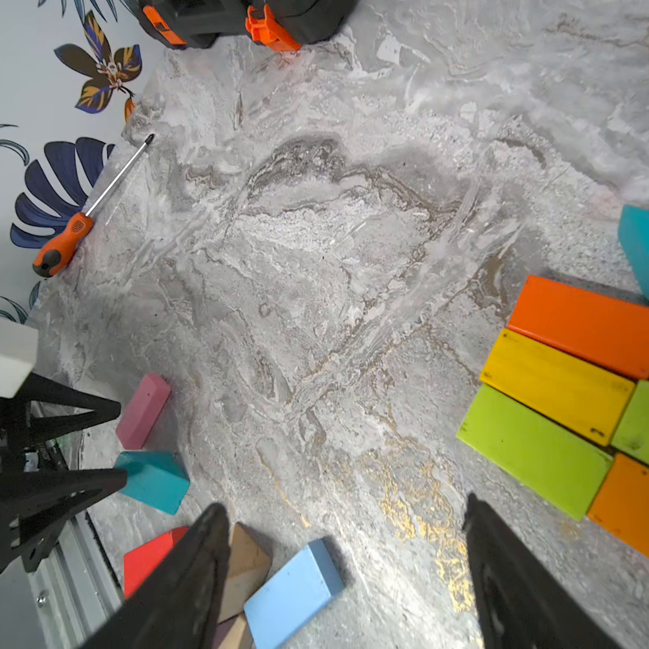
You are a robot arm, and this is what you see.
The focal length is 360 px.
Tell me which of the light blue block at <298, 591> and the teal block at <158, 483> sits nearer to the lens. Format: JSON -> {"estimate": "light blue block"}
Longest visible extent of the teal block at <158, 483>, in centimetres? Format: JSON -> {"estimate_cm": 5.7}
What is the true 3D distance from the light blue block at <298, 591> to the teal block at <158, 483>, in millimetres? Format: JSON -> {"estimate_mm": 145}
